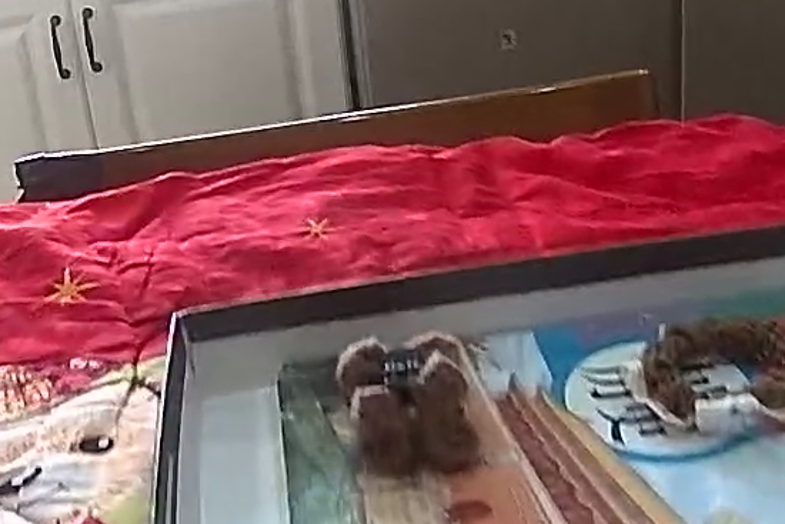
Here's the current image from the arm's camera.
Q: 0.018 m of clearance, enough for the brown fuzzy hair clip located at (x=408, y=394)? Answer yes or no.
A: No
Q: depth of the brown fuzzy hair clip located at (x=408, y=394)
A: 0.364 m
